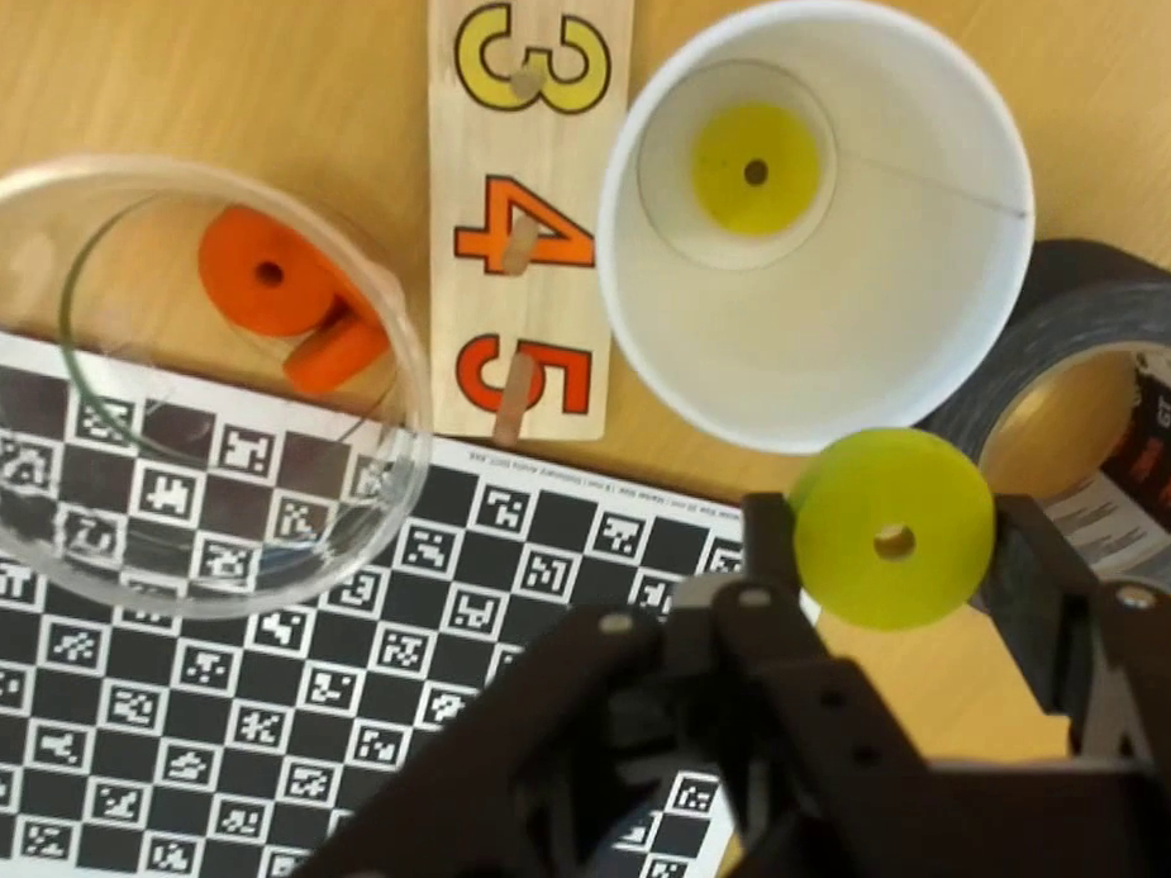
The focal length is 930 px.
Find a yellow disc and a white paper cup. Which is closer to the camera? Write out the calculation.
Yellow disc: pixel (727, 195), depth ≈ 27.6 cm
White paper cup: pixel (909, 257), depth ≈ 23.2 cm
Compare the depths: 23.2 < 27.6
Closer to the camera: white paper cup
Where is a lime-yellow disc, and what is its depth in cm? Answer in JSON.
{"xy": [893, 487], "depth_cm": 16.5}
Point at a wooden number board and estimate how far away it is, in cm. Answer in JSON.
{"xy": [542, 309], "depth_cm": 27.8}
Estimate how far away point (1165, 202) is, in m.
0.30
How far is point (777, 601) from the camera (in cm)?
12.6
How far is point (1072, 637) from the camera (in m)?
0.13
